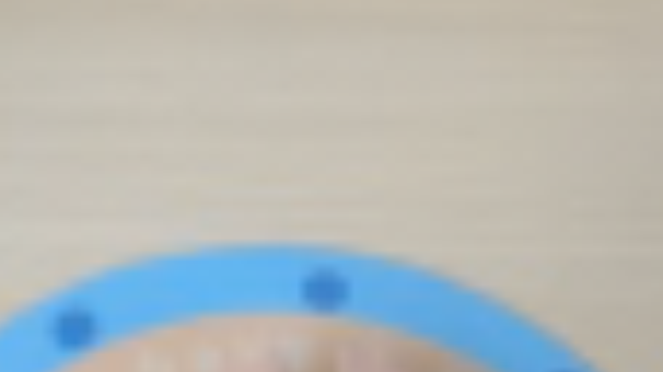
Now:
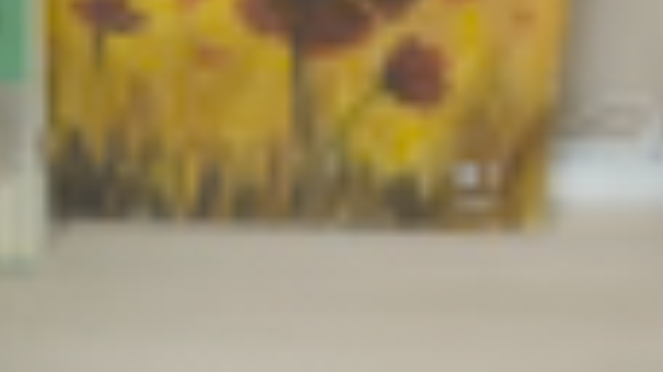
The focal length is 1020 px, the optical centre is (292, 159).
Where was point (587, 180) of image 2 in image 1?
out of view
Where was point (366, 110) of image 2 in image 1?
out of view
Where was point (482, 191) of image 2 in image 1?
out of view
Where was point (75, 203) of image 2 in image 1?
out of view
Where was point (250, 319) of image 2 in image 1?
out of view
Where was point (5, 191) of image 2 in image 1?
out of view
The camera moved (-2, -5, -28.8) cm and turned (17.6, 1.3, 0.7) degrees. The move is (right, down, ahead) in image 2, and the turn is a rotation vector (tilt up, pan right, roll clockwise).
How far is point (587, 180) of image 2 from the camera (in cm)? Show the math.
Match in image 1: out of view, so can't triangulate
Depth by eye ≈ 73.3 cm
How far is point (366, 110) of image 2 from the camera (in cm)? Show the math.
Match in image 1: out of view, so can't triangulate
Depth by eye ≈ 66.2 cm
